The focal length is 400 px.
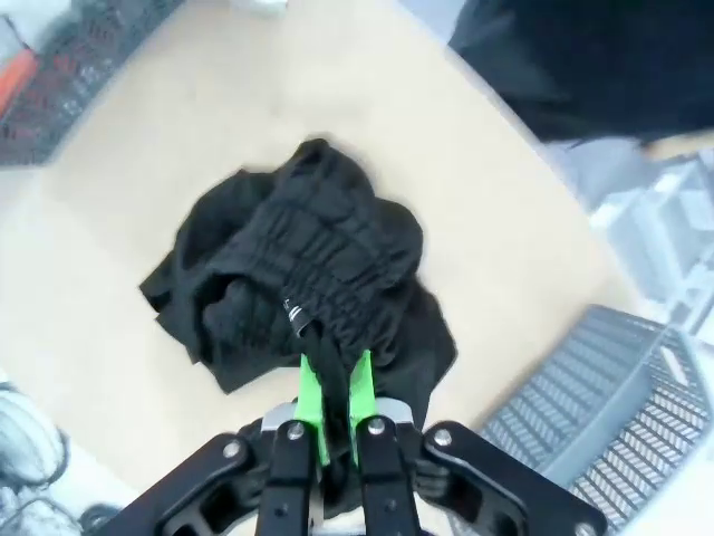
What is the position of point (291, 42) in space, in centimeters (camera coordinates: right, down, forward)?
(-5.9, -21.2, 31.8)

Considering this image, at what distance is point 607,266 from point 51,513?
1.03m

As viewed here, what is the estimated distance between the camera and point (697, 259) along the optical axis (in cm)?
140.9

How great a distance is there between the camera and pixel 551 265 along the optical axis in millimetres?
392

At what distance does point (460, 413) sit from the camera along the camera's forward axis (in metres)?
0.42

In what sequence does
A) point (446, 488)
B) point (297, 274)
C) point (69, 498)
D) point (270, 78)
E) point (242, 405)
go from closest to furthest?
1. point (446, 488)
2. point (297, 274)
3. point (270, 78)
4. point (242, 405)
5. point (69, 498)

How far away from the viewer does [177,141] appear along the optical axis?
1.079 feet

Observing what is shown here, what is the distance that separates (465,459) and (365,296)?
0.07 metres

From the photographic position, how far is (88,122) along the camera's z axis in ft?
1.03

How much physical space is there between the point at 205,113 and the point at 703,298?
202.5 cm

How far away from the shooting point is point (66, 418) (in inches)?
14.77

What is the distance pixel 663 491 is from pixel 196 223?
57.5cm

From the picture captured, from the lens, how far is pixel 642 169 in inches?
51.28

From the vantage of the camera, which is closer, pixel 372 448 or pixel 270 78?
pixel 372 448

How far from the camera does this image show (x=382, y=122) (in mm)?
344

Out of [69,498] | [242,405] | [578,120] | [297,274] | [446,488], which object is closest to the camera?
[446,488]

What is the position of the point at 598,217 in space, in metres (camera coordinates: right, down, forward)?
(0.841, -0.219, 1.234)

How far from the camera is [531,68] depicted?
1.514 feet

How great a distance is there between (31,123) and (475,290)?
442 millimetres

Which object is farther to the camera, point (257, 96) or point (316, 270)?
point (257, 96)

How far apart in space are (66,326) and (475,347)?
0.44 meters

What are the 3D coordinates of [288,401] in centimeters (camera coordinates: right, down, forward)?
(-7.0, 12.3, 39.5)

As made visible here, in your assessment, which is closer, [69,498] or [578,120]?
[578,120]
